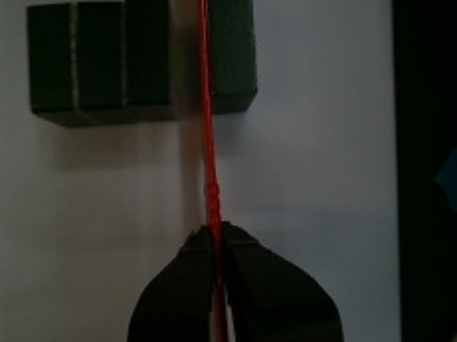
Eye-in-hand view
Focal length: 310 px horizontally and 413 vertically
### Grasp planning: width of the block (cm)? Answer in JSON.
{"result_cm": 1.5}

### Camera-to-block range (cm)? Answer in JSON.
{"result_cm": 10.8}

